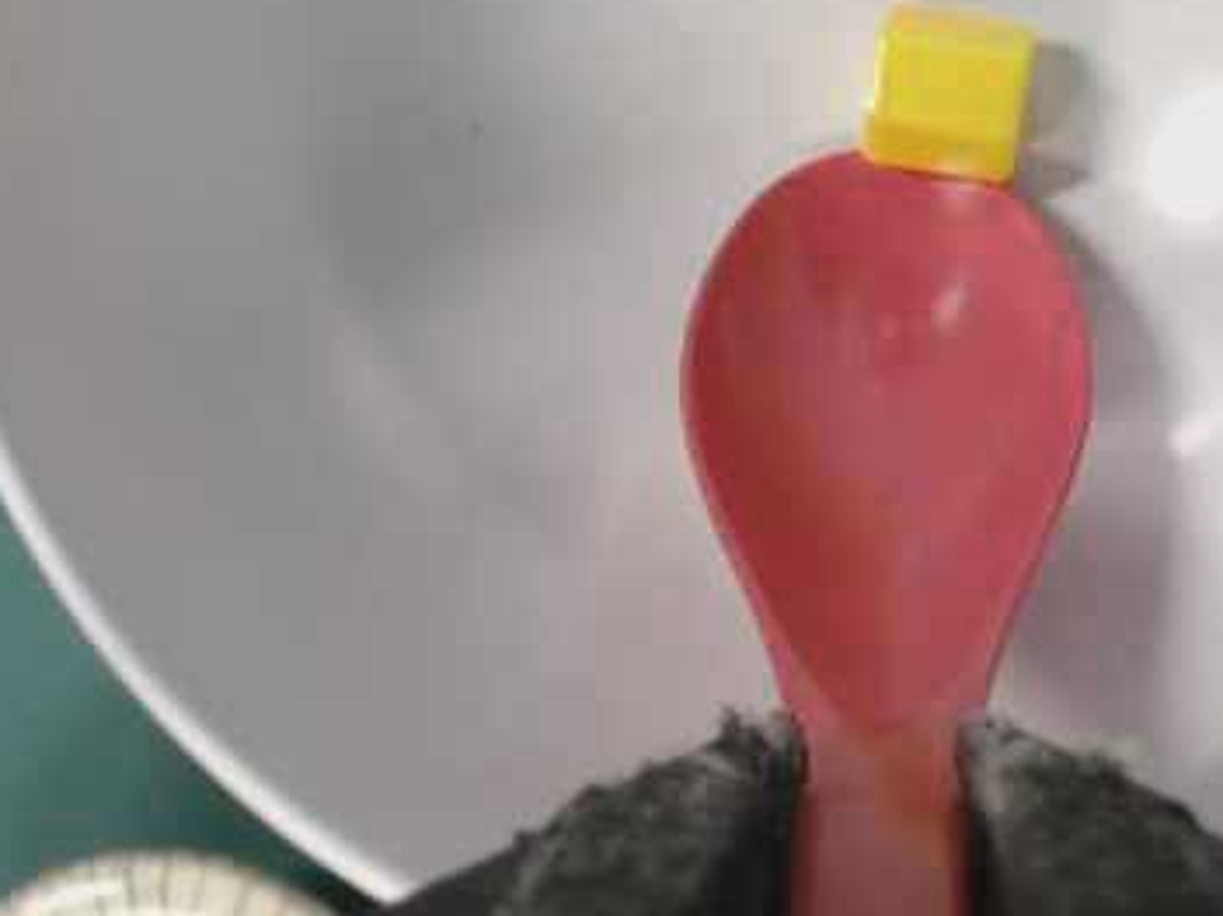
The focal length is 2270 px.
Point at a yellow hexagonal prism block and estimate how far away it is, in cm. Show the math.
Pixel: (952, 95)
Endpoints: (935, 177), (962, 12)
Size in pixels = sqrt((962 - 935)^2 + (177 - 12)^2) = 167 px
True size: about 1.6 cm
Depth = focal length * true size / size in pixels = 2270 * 1.6 / 167 = 21.7 cm
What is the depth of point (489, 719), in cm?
20.0
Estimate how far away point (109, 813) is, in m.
0.26
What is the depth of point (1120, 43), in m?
0.22
